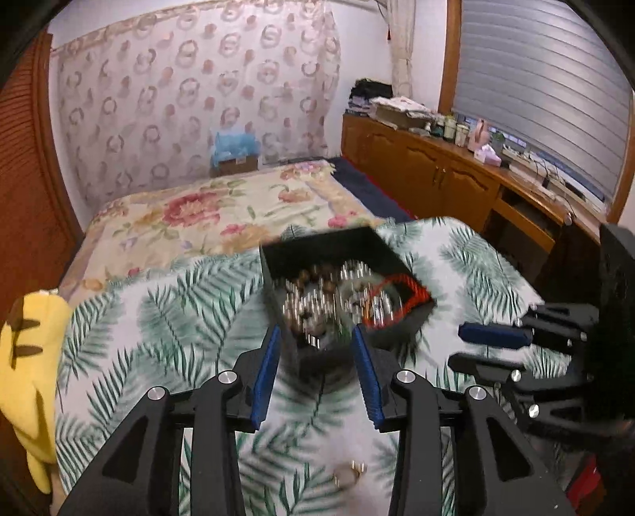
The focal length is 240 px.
[request] Please compare the point at [241, 79] and the point at [297, 151] and say which is nearer to the camera.
[reply] point at [241, 79]
[request] Depth reading at the point at [218, 284]? Use metres. Digits only.
[reply] 0.27
[request] Camera-wise, the point at [300, 450] or the point at [235, 390], which is closer?
[reply] point at [235, 390]
[request] Measure the straight-line distance from the point at [241, 79] to the point at [235, 390]. Use metres. Digits only.
[reply] 2.04
